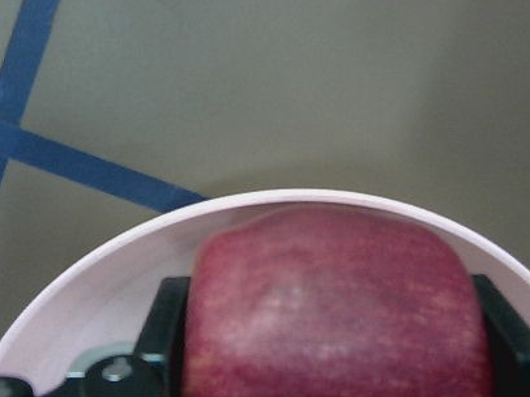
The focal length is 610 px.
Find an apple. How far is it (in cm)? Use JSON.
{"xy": [338, 361], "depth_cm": 10.7}
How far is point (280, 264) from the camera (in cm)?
11.8
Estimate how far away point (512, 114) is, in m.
0.176
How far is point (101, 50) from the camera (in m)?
0.165
